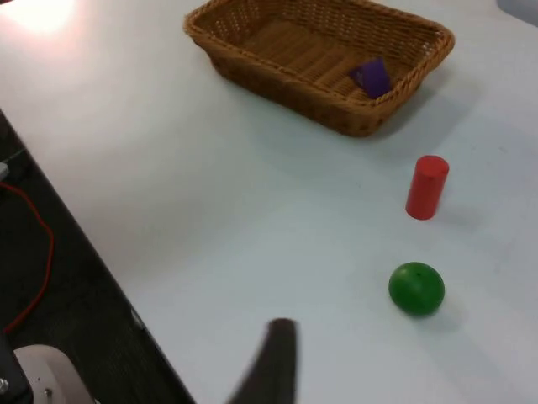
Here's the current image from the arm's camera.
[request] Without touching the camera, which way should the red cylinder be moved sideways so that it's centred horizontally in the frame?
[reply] left
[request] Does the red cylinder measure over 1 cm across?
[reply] yes
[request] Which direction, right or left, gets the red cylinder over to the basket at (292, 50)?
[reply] left
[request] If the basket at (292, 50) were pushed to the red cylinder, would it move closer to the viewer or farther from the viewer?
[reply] closer
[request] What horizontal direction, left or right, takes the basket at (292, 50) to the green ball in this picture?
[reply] right
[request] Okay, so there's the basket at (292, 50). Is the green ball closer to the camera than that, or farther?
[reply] closer
